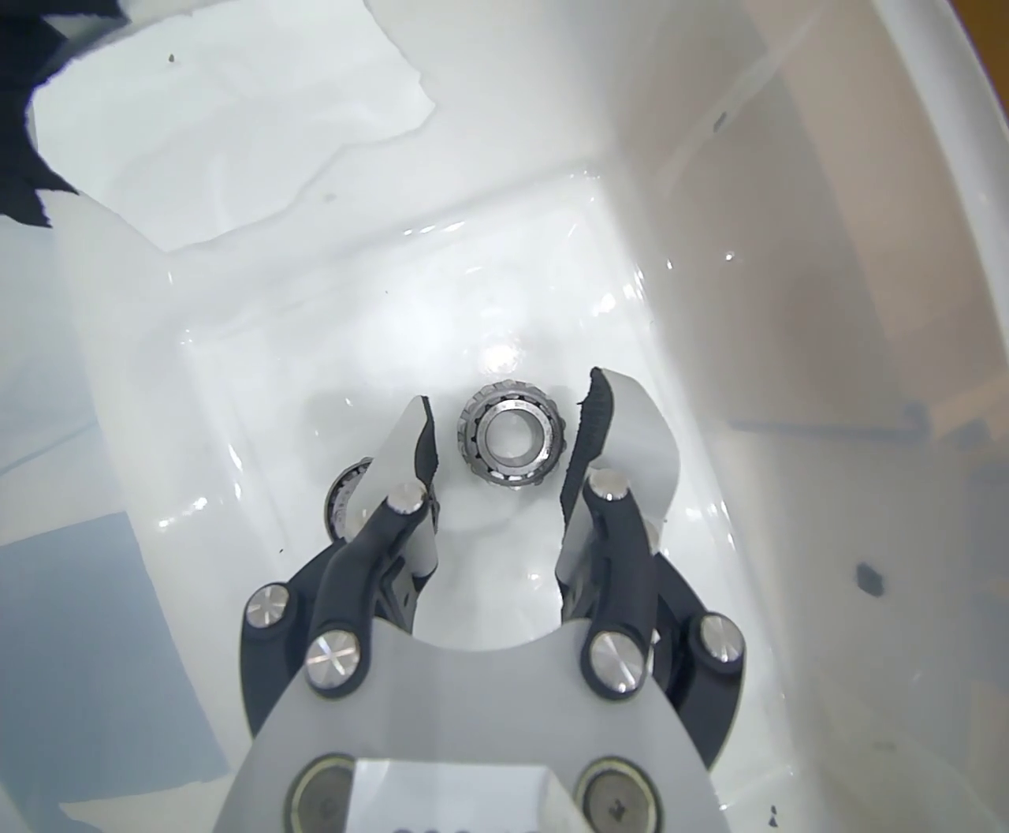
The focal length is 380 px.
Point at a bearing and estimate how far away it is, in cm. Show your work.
Position in the image: (511, 443)
Opposite edges: (487, 481), (534, 386)
Apparent span = sqrt((534 - 487)^2 + (481 - 386)^2) = 106 px
True span: about 3.6 cm
Depth = focal length * true span / apparent span = 380 * 3.6 / 106 = 12.9 cm
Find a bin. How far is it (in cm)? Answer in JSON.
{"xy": [709, 237], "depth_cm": 10.4}
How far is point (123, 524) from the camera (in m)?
0.13
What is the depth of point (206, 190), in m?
0.14
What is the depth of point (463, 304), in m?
0.14
